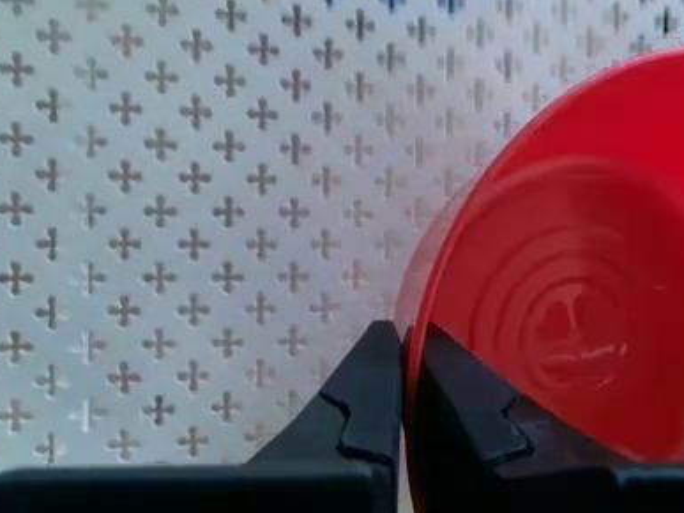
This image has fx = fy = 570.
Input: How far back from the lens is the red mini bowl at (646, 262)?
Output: Maybe 14.8 centimetres.
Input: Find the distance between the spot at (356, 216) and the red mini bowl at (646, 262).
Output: It's about 7.7 centimetres.
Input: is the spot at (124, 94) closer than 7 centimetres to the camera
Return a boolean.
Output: False
